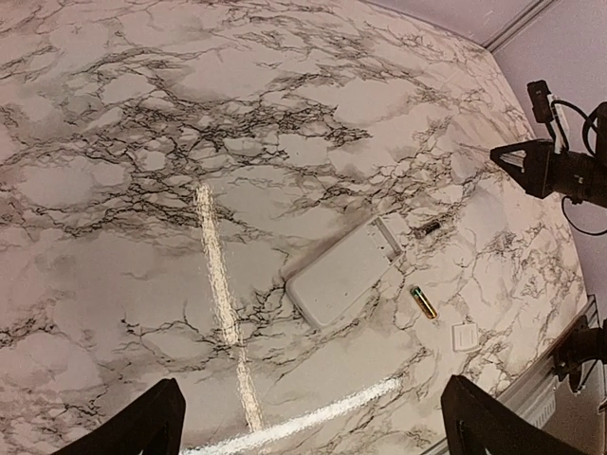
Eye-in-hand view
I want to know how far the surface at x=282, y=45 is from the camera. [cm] The surface at x=282, y=45 sits about 37.5 cm away.
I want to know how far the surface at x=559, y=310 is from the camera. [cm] The surface at x=559, y=310 sits about 47.4 cm away.
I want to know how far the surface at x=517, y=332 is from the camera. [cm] The surface at x=517, y=332 sits about 40.2 cm away.
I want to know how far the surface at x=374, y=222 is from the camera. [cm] The surface at x=374, y=222 sits about 33.4 cm away.
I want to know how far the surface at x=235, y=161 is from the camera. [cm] The surface at x=235, y=161 sits about 30.2 cm away.
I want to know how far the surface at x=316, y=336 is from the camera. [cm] The surface at x=316, y=336 sits about 28.4 cm away.
